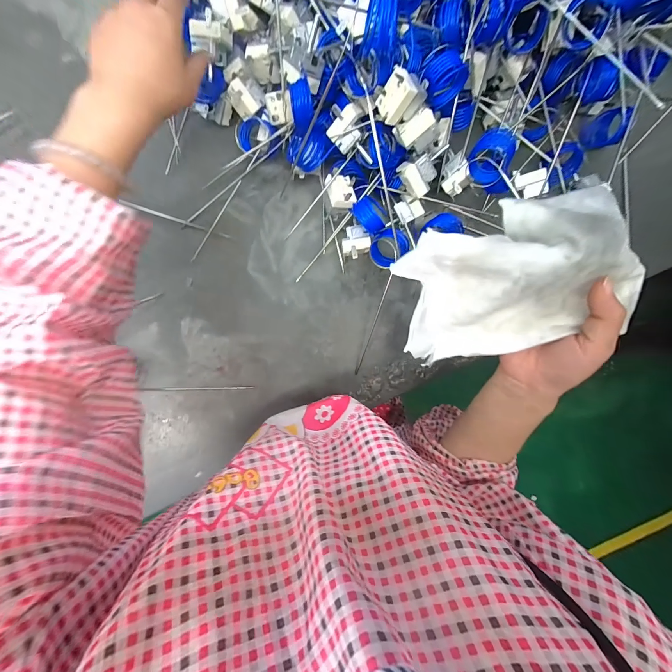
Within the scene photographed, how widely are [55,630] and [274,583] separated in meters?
0.105

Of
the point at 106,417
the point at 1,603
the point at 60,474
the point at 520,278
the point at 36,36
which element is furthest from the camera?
the point at 36,36

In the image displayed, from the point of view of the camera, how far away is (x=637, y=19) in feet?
0.986

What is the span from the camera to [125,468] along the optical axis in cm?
22.5

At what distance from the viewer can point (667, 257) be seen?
0.412 meters

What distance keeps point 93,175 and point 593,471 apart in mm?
1475

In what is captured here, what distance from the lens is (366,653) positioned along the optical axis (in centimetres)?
12.5

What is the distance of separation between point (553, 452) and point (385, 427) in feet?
4.345

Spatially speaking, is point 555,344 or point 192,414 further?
point 192,414

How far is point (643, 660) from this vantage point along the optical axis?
143 mm

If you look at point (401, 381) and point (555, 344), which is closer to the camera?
point (555, 344)

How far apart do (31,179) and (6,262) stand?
2.01 inches

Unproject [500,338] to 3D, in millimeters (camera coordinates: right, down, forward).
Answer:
(145, 3, 266)

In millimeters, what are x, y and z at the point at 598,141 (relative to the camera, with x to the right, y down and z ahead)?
(338, -250, 390)

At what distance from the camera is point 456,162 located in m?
0.359

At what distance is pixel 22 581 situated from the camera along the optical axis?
5.68 inches

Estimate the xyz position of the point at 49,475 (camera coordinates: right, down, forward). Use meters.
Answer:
(-0.161, 0.078, 0.170)

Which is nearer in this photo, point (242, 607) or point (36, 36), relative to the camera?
point (242, 607)

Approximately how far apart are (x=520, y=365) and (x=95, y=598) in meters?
0.337

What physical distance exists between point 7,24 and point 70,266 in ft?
1.583

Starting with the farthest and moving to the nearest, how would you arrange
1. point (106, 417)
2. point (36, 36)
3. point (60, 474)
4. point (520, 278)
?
point (36, 36) > point (106, 417) > point (520, 278) > point (60, 474)

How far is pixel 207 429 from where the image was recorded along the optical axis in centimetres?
40.8

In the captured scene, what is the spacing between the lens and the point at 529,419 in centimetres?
28.2
